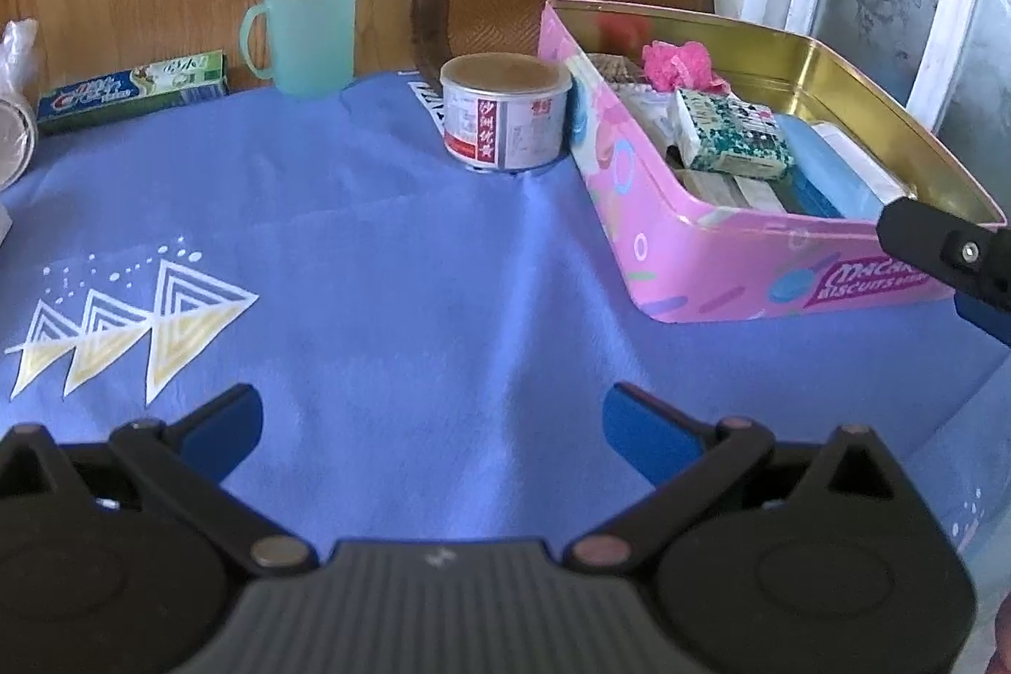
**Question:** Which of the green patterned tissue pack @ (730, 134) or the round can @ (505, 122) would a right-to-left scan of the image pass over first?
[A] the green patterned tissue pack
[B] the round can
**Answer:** A

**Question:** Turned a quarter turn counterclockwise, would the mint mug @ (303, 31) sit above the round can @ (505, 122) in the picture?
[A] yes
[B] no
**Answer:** B

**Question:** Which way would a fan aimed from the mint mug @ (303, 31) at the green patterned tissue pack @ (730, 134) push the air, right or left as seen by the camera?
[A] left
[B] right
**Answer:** B

